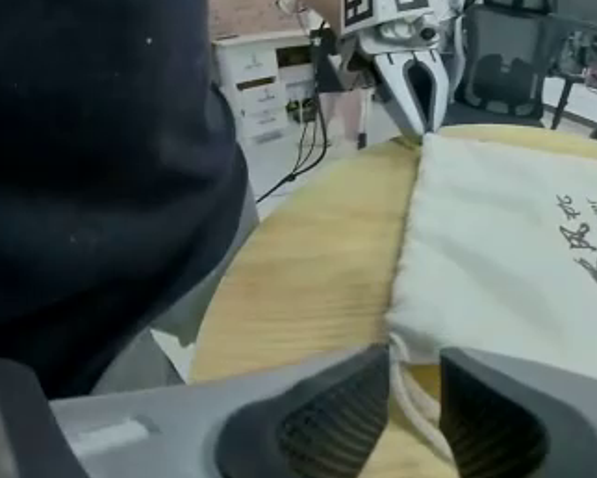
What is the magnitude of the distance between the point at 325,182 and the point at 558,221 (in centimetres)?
21.1

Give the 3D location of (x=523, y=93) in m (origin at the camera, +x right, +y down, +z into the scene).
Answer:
(1.098, -0.762, 0.999)

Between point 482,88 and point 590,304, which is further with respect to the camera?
point 482,88

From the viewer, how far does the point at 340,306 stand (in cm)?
17.0

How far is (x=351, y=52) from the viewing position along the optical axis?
258mm

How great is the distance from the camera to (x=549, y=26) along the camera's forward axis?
0.77m

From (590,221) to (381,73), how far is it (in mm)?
242

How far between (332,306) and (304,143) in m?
2.42

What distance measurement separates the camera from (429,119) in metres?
0.26

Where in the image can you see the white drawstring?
(414, 404)

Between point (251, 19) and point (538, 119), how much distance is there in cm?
248.2

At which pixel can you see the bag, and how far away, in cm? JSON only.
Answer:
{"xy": [592, 262], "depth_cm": 12.1}

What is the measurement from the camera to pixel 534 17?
80.2cm

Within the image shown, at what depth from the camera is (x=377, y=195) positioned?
236 millimetres

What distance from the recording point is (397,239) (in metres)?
0.19

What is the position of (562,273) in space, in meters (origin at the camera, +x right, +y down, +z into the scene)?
(0.163, 0.028, 0.125)

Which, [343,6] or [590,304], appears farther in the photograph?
[343,6]

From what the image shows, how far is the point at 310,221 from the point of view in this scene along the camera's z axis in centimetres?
23.3

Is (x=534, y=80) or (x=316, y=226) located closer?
(x=316, y=226)
